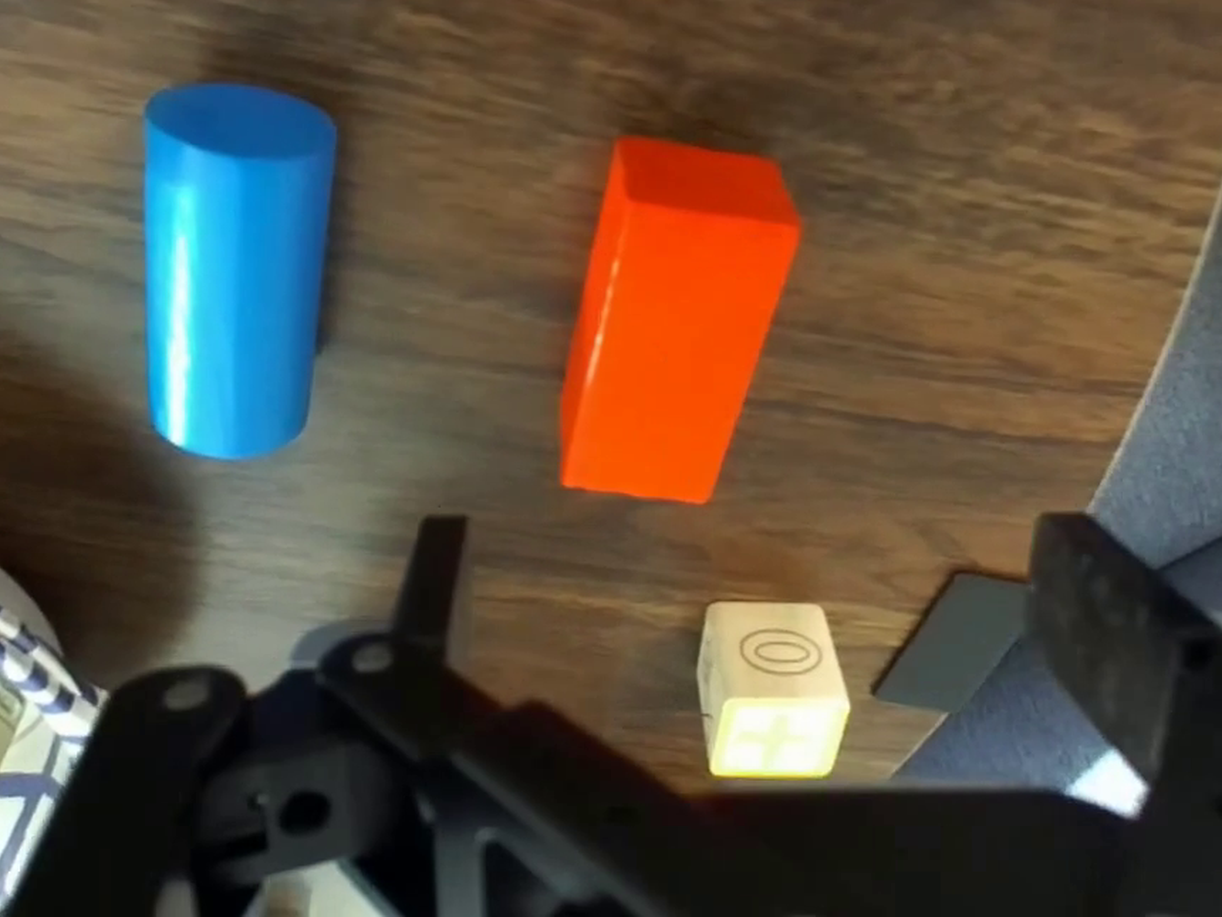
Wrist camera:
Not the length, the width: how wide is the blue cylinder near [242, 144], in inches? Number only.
1.1
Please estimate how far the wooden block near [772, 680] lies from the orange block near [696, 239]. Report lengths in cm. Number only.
12.1
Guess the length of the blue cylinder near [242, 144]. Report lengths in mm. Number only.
65
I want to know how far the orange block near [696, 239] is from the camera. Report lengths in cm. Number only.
16.3
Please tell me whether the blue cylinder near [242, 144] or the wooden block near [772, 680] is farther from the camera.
wooden block
